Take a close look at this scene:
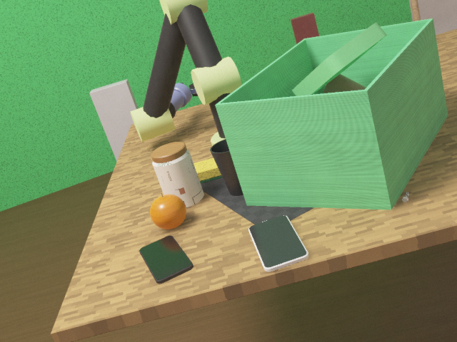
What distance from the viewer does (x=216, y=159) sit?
120.6 cm

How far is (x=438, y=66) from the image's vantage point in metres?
1.240

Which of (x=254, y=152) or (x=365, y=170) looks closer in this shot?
(x=365, y=170)

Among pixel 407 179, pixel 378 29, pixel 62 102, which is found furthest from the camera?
pixel 62 102

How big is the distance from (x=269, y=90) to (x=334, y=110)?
0.295m

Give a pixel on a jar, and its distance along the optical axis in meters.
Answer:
[177,172], 1.213 meters

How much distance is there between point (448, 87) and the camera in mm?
1450

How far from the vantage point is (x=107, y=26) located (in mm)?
3657

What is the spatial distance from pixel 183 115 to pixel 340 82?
736 mm

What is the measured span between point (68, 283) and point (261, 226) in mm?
1894

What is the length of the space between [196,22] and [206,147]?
330 millimetres

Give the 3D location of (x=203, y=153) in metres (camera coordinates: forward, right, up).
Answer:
(1.528, -0.066, 0.046)

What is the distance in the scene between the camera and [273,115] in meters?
1.039

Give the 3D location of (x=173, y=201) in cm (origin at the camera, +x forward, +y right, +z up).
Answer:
(115.9, -10.8, -6.0)

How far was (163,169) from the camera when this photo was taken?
1212 mm

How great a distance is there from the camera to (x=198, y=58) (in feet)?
4.676

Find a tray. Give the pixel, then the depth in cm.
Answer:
(340,60), 109.1 cm

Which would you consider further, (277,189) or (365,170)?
(277,189)

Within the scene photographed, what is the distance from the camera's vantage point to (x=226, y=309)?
2.192m
